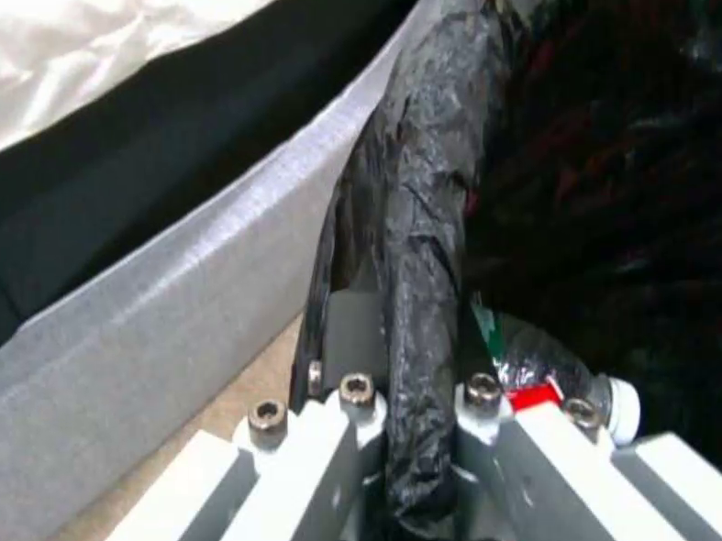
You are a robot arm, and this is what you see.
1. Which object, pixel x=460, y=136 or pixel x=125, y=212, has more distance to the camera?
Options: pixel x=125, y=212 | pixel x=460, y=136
pixel x=125, y=212
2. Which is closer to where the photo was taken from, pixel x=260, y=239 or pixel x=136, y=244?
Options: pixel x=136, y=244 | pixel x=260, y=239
pixel x=136, y=244
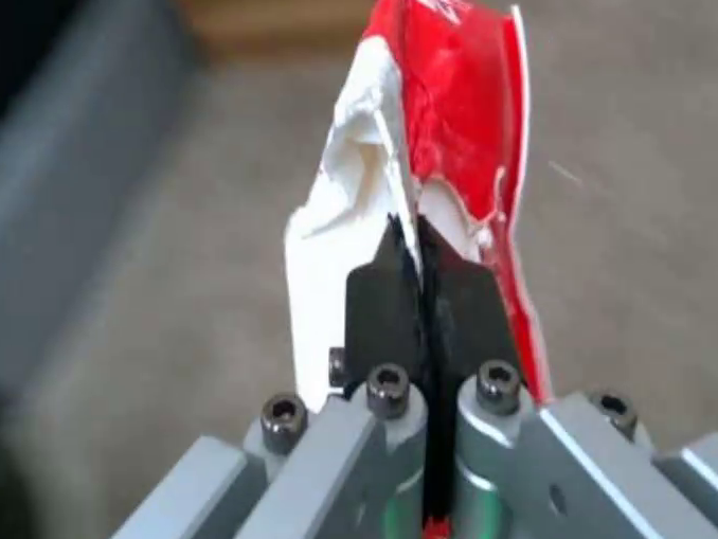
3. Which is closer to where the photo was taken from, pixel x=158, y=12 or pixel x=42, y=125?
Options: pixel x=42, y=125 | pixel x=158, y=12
pixel x=42, y=125
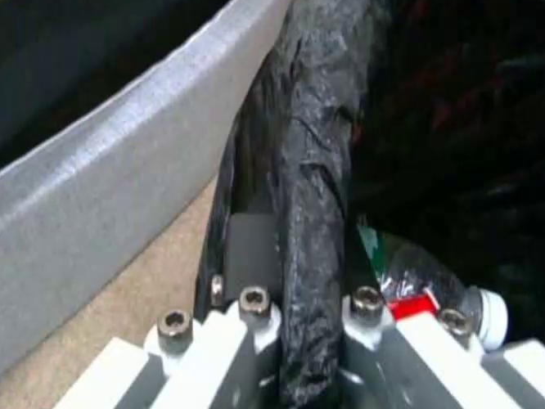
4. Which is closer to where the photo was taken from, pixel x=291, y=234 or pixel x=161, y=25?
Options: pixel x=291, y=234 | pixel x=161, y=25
pixel x=291, y=234
